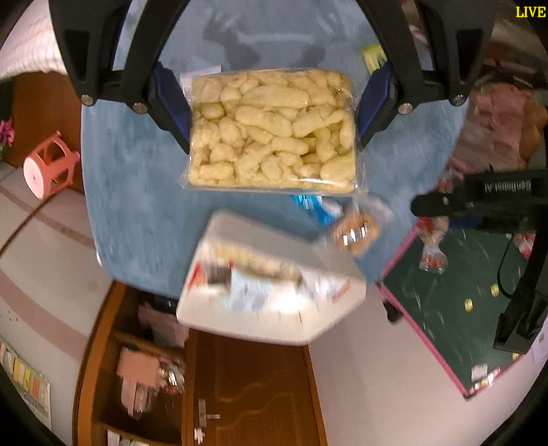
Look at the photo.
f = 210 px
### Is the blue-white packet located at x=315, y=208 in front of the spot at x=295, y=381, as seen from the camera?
yes

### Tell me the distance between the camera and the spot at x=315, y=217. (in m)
0.329 m

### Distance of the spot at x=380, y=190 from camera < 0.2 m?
no

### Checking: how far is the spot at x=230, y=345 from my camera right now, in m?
1.235 m

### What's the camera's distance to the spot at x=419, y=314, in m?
0.527 m

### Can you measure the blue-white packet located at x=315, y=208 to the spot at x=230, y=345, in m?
1.378 m

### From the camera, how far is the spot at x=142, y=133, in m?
0.242 m

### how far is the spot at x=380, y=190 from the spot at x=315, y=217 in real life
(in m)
0.129 m

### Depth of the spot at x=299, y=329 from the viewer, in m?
0.462 m

